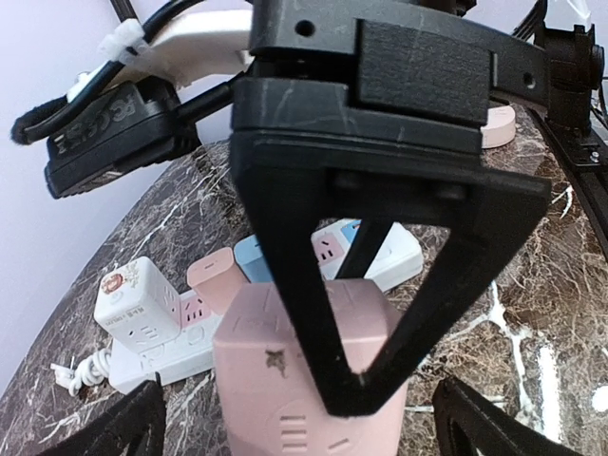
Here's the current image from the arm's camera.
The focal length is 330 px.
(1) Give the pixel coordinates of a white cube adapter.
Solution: <133, 304>
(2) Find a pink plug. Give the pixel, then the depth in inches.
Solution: <214, 275>, 9.4 inches
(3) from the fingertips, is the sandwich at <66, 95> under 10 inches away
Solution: no sandwich visible
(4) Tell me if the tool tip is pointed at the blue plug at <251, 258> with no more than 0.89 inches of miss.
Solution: no
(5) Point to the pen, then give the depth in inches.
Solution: pen not found
